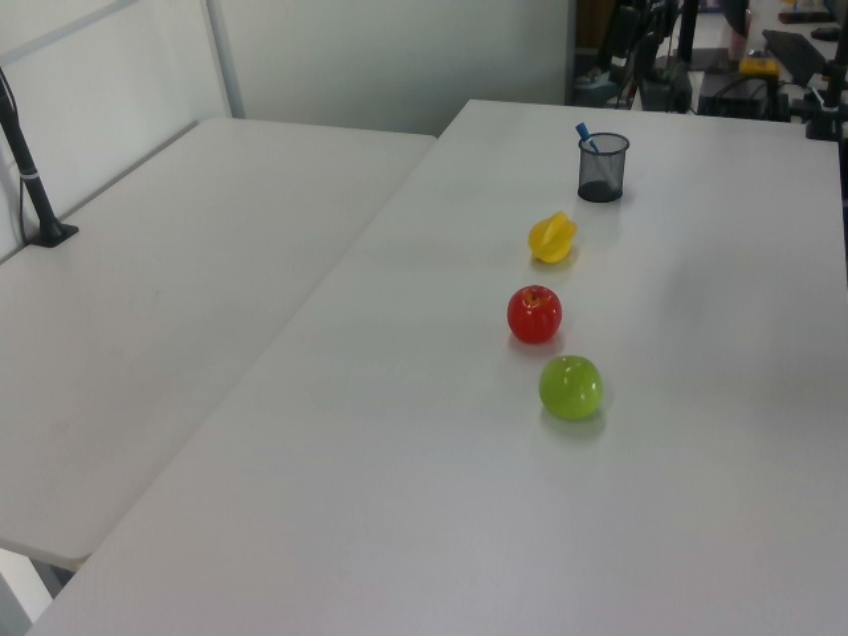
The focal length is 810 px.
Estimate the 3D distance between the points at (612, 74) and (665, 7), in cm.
11.9
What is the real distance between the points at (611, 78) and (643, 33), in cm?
7.2
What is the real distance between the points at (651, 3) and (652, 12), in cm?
1.8
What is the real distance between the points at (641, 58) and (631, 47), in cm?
10.4
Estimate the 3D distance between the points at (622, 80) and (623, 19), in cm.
8.6
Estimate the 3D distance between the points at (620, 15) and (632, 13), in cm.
1.7
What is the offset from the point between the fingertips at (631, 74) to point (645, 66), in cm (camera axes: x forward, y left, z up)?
2.6, -2.8, 2.0
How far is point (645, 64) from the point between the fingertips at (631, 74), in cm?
4.4
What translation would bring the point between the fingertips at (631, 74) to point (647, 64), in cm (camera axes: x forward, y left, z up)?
2.4, -2.9, 2.3
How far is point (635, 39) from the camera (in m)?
1.092
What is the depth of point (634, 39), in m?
1.093
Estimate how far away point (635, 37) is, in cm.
109.3
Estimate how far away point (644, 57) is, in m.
1.184
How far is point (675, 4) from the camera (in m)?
1.139
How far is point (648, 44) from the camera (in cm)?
117.2
